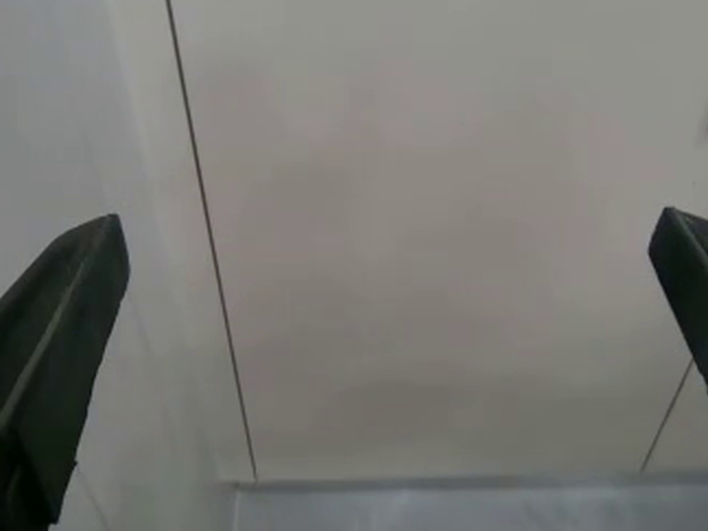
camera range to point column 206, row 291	528 mm
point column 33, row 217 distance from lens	274 mm
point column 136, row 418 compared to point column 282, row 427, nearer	point column 136, row 418
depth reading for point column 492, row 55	409 mm
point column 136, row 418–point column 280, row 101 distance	207 mm
